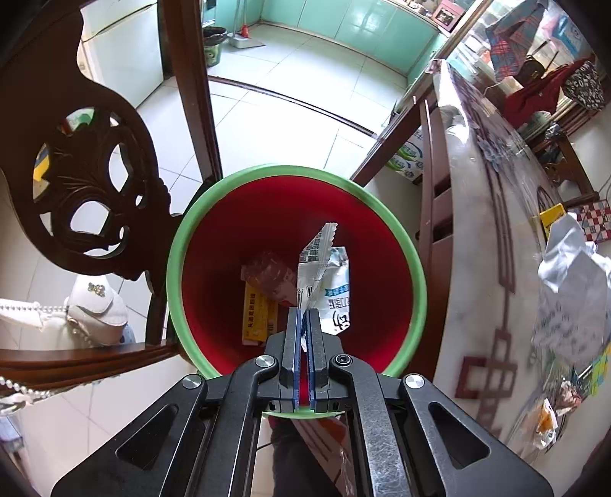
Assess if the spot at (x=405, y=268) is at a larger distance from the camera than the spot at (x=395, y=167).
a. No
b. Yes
a.

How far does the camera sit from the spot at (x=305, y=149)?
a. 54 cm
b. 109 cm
b.

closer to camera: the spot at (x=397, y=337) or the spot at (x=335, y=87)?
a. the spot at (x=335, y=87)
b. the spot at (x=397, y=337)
b.

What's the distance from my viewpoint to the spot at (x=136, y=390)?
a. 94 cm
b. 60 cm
b.

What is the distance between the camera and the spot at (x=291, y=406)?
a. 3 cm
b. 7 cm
b.

